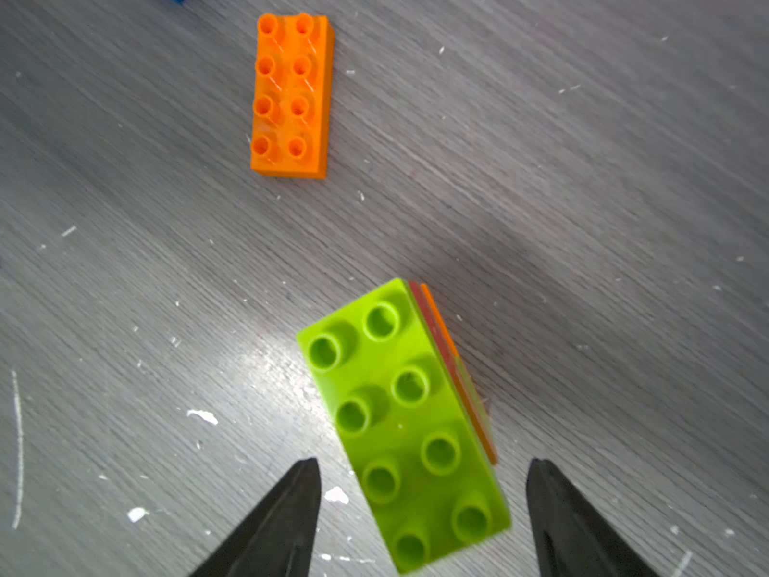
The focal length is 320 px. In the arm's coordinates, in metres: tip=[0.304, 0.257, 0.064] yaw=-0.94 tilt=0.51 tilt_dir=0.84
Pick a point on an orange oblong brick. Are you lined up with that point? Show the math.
Orange oblong brick: pixel (294, 39)
Where the gripper would land: (435, 474)
Offset right in the image ~ -0.066 m
Offset up in the image ~ 0.151 m
Image right, in the arm's axes = (cos(yaw), sin(yaw)) = (cos(-0.94), sin(-0.94)) = (0.590, -0.808)
Image up, in the arm's axes = (-sin(yaw), cos(yaw)) = (0.808, 0.590)
Move = offset right * image right + offset up * image up = -0.066 * (0.590, -0.808) + 0.151 * (0.808, 0.590) = (0.083, 0.142) m
Goal = tip + move = (0.304, 0.257) + (0.083, 0.142) = (0.387, 0.399) m
Distance to move = sqrt(0.083**2 + 0.142**2) = 0.164 m
Lined up (within 0.02 m)? 0.164 >= 0.02, so no
